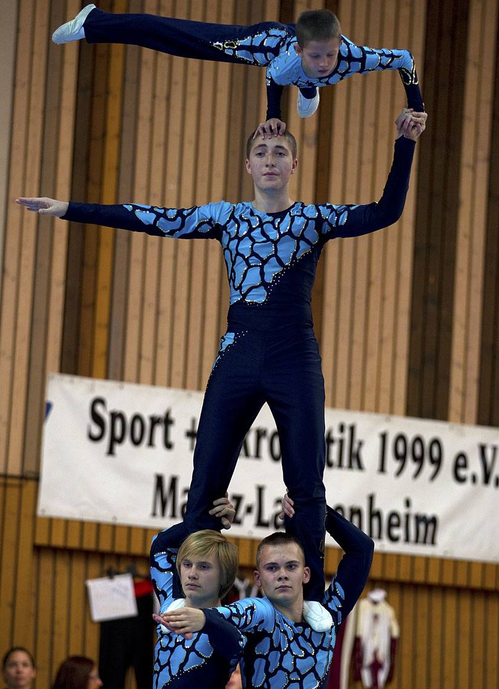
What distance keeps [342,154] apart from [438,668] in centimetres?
442

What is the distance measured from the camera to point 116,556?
16.5 metres

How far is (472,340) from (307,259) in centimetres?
1054

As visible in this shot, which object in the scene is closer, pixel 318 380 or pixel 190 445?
pixel 318 380

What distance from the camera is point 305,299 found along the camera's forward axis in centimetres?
809

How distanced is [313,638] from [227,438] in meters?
0.81

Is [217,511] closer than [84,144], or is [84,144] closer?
[217,511]

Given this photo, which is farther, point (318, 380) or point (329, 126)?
point (329, 126)

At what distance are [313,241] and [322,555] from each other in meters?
1.20

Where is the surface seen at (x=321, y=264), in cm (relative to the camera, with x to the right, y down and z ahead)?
(62, -69, 1805)

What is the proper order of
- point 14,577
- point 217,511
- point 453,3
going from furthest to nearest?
point 453,3 → point 14,577 → point 217,511

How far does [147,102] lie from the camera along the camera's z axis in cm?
1743

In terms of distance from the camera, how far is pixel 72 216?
8.03m

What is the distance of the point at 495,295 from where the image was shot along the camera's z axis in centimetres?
1860

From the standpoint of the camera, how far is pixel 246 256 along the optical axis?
798 cm

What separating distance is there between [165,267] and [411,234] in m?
2.39

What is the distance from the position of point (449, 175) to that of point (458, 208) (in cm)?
31

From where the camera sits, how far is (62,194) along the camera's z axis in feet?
55.1

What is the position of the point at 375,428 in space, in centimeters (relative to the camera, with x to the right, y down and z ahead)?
(105, 70, 1766)

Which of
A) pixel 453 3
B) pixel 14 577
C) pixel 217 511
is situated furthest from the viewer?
pixel 453 3

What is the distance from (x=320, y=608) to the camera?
7.98 m

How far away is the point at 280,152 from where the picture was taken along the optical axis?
7.99 metres

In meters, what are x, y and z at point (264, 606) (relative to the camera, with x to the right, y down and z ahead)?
(0.06, 0.95, 7.63)
